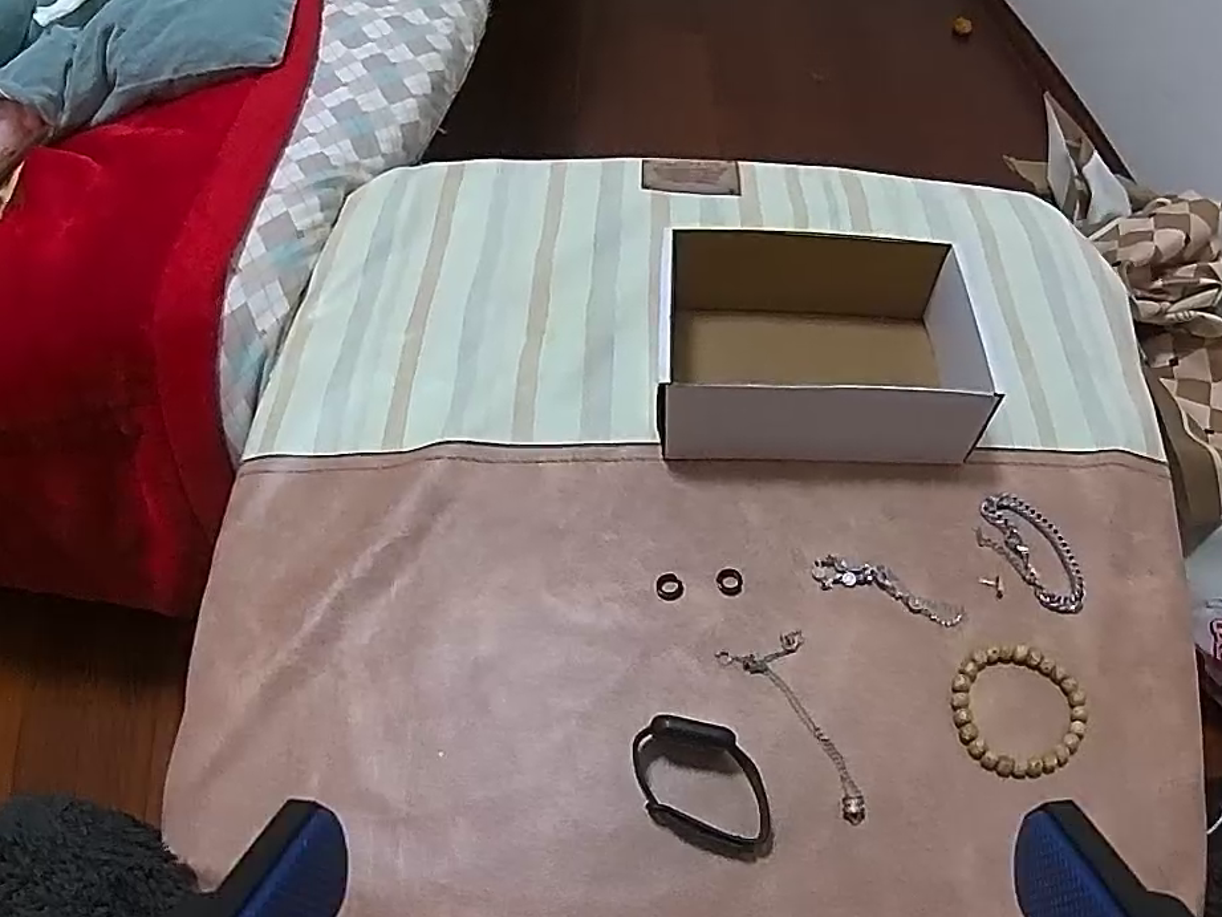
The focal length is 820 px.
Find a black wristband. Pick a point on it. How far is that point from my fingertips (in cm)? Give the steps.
Where the fingertips would meet: at (674, 781), depth ≈ 13.1 cm
Black wristband: at (672, 735), depth ≈ 38.0 cm
Ahead = object depth − fingertip depth = 38.0 − 13.1 = 24.9 cm
Right of the fingertips ≈ -0.2 cm
Down from the fingertips ≈ 4.4 cm
Straight-line distance = √(ahead² + right² + down²) = √(24.9² + (-0.2)² + 4.4²) = 25.3 cm
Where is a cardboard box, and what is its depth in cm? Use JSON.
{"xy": [812, 347], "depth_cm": 49.5}
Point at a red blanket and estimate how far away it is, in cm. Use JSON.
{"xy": [8, 406], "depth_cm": 46.3}
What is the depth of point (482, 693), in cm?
40.0
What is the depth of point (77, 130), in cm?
57.7
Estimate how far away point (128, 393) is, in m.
0.473
